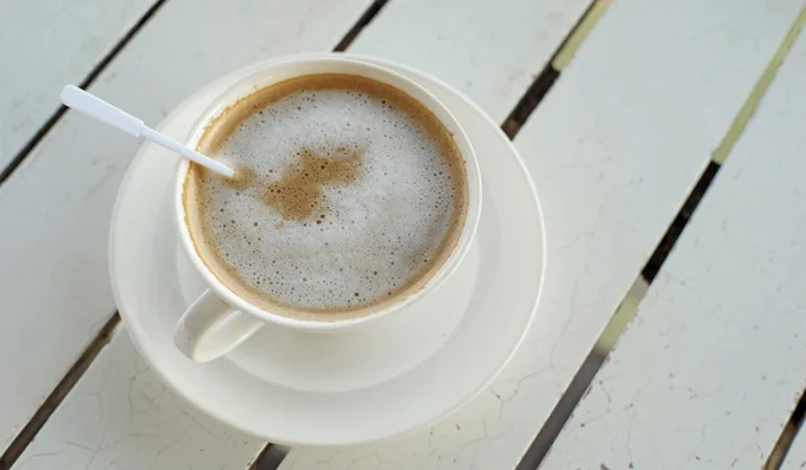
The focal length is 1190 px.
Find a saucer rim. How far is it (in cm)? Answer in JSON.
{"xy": [391, 433], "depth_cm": 40.9}
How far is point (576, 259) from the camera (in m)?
0.467
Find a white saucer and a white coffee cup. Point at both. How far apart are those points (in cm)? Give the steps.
White saucer: at (356, 360), depth ≈ 42.1 cm
White coffee cup: at (243, 316), depth ≈ 39.0 cm
Difference across the image ≈ 4.0 cm
Depth difference = 42.1 − 39.0 = 3.1 cm
Straight-line distance = √(difference across the image² + depth difference²) = √(4.0² + 3.1²) = 5.1 cm
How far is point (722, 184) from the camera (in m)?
0.480
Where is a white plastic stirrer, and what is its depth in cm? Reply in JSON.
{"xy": [135, 126], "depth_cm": 39.0}
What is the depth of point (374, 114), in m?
0.425
